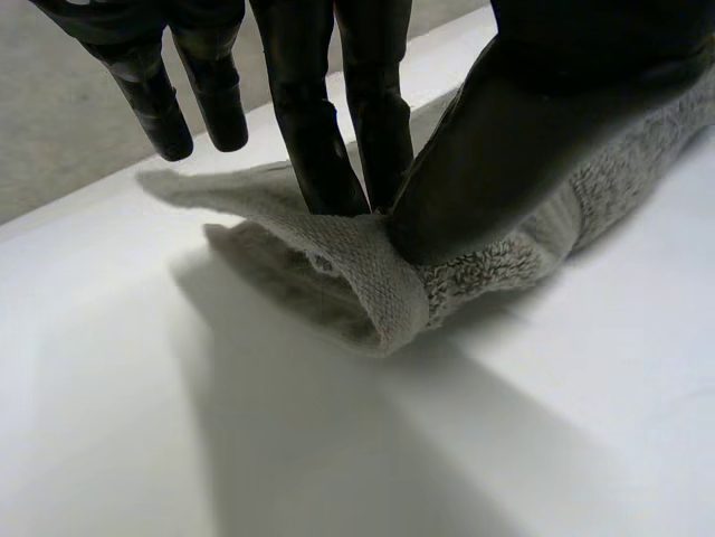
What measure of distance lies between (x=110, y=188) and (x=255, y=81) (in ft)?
0.89

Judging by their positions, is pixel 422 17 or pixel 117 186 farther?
pixel 422 17

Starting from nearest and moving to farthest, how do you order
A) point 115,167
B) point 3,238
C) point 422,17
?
point 3,238 → point 115,167 → point 422,17

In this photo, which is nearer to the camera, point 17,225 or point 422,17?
point 17,225

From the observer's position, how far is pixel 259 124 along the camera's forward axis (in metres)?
0.57

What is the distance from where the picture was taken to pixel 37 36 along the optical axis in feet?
1.72

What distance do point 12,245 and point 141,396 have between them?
0.34 meters

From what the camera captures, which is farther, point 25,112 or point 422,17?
point 422,17

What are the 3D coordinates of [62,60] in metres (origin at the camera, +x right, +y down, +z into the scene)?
(-0.370, -0.263, 0.541)

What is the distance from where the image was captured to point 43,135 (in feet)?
1.83

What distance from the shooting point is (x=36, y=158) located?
56.3 cm

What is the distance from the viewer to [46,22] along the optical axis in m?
0.52

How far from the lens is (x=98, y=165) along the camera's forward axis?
1.971ft

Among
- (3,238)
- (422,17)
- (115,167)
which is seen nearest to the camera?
(3,238)

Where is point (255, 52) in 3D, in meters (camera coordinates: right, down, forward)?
(-0.154, -0.328, 0.649)

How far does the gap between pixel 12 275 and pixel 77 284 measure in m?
0.10

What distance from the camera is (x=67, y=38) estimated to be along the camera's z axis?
53.7 cm

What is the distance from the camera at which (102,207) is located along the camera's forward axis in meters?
0.43

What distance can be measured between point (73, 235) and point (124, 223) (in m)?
0.06

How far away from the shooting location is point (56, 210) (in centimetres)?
52.5

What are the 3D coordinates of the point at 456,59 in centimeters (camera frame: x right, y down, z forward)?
(12.4, -26.9, 55.2)

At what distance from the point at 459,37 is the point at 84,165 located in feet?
1.89

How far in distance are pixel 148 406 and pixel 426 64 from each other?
21.69 inches
